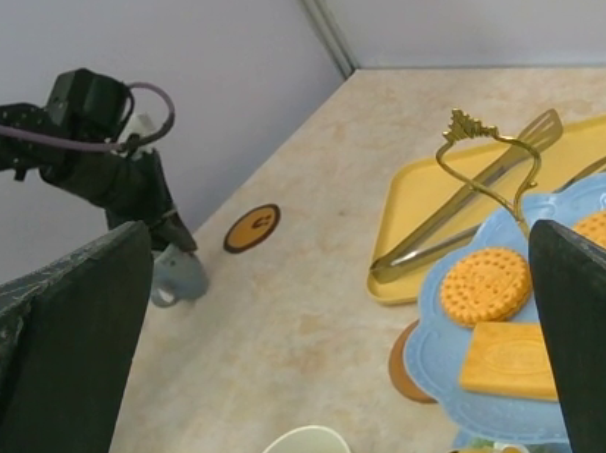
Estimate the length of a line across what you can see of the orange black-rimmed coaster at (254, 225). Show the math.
Real span ≈ 8.9 cm
Opposite edges: (229, 252), (275, 205)
Apparent span = √((275 − 229)² + (252 − 205)²) = 66 px
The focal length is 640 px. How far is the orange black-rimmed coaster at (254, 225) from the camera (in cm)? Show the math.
Depth = focal length × real span ÷ apparent span = 640 × 8.9 ÷ 66 = 86.3 cm
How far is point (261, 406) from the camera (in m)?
0.612
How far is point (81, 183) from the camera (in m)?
0.620
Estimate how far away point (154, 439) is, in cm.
64.2
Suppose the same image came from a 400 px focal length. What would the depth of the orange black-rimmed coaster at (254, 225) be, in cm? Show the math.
Depth = focal length × real span ÷ apparent span = 400 × 8.9 ÷ 66 = 53.9 cm
